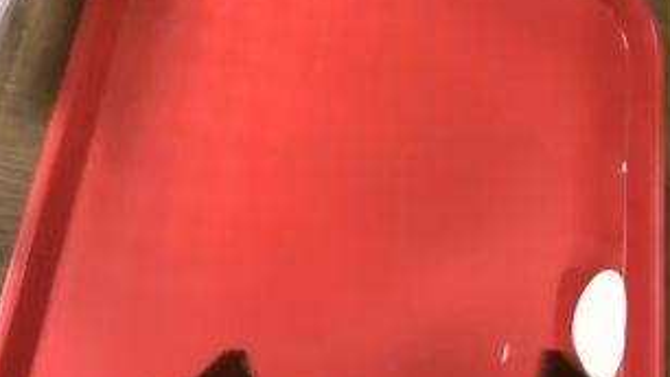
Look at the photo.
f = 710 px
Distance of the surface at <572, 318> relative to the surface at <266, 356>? 156 mm
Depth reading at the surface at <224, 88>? 315 mm
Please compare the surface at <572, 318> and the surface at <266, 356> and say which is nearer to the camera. The surface at <266, 356>
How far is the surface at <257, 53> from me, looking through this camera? 324 mm
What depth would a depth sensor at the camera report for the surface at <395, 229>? 330 mm
